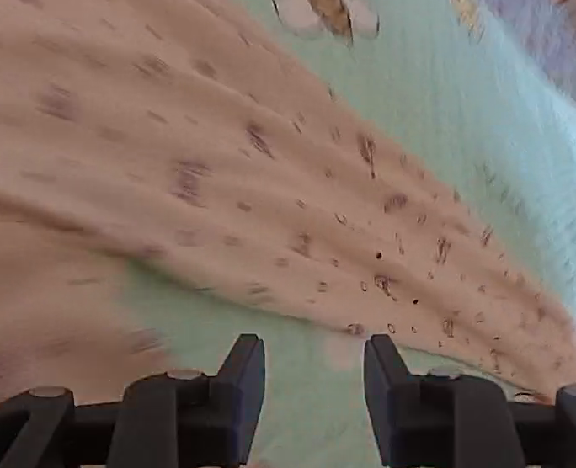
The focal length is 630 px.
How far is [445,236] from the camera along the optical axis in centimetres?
40.1

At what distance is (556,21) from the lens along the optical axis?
4.335 ft

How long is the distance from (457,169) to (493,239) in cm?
6.4

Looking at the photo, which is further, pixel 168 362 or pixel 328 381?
pixel 328 381

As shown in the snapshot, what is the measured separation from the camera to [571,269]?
65.0 centimetres

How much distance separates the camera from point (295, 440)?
245 mm

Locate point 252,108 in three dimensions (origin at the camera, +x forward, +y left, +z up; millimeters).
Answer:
(288, 17, 58)

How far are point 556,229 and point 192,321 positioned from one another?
551 mm

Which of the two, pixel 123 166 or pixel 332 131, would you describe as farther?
pixel 332 131

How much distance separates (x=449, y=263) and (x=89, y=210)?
258 millimetres

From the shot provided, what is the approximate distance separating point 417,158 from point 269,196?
0.188 metres

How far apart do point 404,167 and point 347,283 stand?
12.2 centimetres

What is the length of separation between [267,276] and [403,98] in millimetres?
253

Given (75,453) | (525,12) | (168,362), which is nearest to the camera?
(75,453)

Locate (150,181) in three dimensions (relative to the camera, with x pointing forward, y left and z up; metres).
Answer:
(0.228, 0.051, 0.019)

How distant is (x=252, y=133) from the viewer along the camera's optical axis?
281 mm

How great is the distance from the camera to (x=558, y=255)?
629 millimetres

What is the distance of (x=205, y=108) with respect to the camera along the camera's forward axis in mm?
263

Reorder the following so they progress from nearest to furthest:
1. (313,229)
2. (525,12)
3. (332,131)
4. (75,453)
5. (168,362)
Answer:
(75,453), (168,362), (313,229), (332,131), (525,12)

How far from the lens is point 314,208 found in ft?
0.978

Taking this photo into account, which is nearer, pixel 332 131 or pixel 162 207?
pixel 162 207

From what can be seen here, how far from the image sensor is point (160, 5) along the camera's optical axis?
26.4 centimetres

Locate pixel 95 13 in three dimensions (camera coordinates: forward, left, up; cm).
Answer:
(23.6, 7.9, 8.9)
